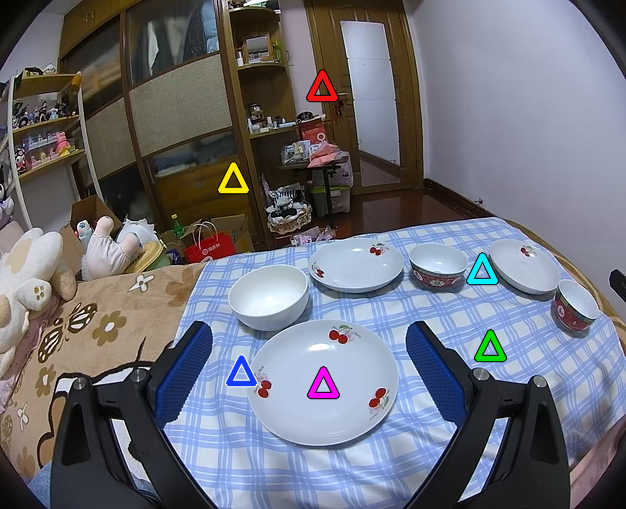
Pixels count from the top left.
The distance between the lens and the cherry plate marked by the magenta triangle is 28 cm.
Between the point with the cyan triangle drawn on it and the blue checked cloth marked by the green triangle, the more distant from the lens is the point with the cyan triangle drawn on it.
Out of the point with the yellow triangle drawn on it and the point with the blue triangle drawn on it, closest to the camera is the point with the blue triangle drawn on it.
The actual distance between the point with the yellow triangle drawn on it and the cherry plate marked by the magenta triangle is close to 136 cm.
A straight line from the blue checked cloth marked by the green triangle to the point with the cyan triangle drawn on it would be 19 cm long.
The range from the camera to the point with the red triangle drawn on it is 158 cm.
